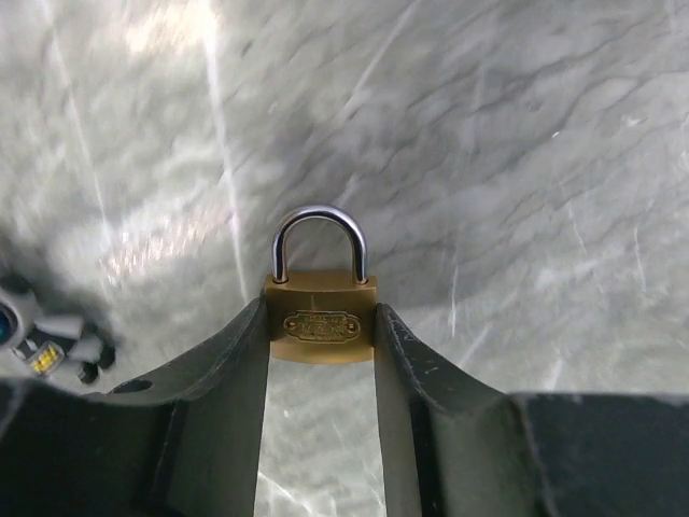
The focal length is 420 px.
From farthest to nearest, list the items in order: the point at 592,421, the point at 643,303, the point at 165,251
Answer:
1. the point at 643,303
2. the point at 165,251
3. the point at 592,421

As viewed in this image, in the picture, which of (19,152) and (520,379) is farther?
(520,379)

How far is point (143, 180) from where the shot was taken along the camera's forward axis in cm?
12.7

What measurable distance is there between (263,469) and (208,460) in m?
0.14

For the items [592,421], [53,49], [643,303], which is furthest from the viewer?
[643,303]

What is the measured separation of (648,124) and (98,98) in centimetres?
16.4

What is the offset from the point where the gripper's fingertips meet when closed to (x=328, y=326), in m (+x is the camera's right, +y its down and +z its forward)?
(0.001, 0.004, -0.010)

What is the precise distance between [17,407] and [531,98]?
0.14m

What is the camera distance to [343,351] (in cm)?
14.5

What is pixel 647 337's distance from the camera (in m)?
0.17

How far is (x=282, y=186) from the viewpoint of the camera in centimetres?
13.2

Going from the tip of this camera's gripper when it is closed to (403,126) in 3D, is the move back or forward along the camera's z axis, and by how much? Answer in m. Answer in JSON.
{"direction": "back", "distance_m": 0.024}

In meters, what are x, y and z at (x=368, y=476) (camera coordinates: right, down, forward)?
(0.013, 0.106, 0.206)

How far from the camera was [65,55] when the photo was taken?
4.33 inches

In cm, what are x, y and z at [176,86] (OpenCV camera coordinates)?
(-4.6, -4.8, 11.6)

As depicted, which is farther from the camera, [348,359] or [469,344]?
[469,344]

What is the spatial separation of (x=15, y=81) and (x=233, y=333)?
3.52 inches

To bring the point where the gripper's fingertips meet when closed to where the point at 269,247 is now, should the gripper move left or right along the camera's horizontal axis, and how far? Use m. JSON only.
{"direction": "left", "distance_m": 0.019}

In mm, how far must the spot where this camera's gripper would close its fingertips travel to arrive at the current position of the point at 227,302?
36

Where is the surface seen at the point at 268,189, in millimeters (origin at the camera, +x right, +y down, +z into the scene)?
(-23, -23, 132)

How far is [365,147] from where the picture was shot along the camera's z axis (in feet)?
0.42

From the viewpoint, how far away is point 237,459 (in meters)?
0.09

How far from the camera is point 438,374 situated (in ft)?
0.28

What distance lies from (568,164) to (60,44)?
0.494 feet

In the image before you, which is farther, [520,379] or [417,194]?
[520,379]

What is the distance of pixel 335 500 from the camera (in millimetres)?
214

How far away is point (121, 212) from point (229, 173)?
0.122ft
